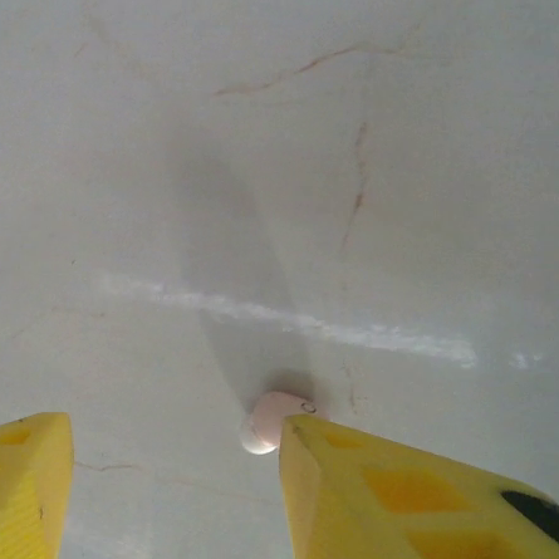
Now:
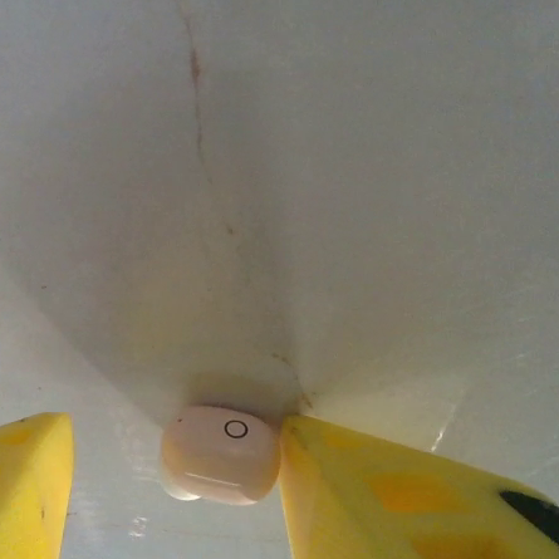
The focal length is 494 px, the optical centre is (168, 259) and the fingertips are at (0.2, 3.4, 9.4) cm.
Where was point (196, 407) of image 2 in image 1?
[270, 391]
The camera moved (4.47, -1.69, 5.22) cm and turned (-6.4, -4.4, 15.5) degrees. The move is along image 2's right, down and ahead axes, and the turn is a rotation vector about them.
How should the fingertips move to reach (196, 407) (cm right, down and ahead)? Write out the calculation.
In image 1: (270, 391)
Lens distortion: small
Without the rotation = (270, 391) rotated by (6.4, 4.4, -15.5) degrees = (332, 299)
Parallax in x = 332 - 196 = 136 px
Pixels from centre = 332 - 168 = 164 px
Depth = (focal length × move right - pixels from centre × move ahead) / parallax = (494 × 4.47 - 164 × 5.22) / 136 = (2208.18 - 856.08) / 136 = 1352.1 / 136 = 9.9 cm
Right of the camera = (x - centre x) × depth / focal length = (196 - 168) × 9.9 / 494 = 0.6 cm
Down from the camera = (y - centre y) × depth / focal length = (407 - 259) × 9.9 / 494 = 3.0 cm
Offset = (right, down, depth) - fingertips = (0.6, 3.0, 9.9) - (0.2, 3.4, 9.4) = (0.4, -0.4, 0.5) cm
Between the fingers? maybe
